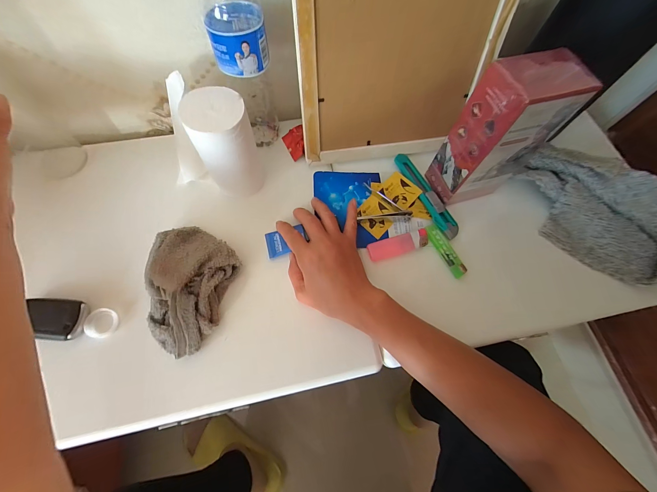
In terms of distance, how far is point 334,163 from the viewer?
16.70 inches

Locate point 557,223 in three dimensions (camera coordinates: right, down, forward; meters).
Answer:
(0.322, -0.032, 0.390)

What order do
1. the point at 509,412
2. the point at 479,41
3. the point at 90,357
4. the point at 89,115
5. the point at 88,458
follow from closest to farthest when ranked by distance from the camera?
the point at 509,412
the point at 90,357
the point at 479,41
the point at 89,115
the point at 88,458

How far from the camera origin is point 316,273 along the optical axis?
0.994 ft

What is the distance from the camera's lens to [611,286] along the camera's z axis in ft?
1.242

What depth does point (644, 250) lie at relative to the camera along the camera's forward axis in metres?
0.350

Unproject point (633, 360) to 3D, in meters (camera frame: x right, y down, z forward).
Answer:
(0.689, 0.258, 0.629)

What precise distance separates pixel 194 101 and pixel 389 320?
313 mm

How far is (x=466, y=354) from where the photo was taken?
285 mm

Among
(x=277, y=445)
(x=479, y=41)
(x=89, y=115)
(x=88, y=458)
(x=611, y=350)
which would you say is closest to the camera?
(x=479, y=41)

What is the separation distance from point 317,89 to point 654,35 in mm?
375

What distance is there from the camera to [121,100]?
0.397 m

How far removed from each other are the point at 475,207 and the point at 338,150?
29.3cm

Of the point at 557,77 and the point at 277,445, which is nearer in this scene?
the point at 557,77

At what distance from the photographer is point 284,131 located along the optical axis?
1.457 ft

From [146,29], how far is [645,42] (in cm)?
57.1

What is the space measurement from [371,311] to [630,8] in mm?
421

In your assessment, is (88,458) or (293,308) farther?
(88,458)

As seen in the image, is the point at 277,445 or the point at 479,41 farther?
the point at 277,445

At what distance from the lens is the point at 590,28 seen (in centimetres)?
32.7

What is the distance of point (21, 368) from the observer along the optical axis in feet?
0.729

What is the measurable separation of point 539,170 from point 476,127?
0.185m

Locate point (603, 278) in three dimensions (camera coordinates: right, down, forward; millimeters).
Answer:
(370, 44, 375)
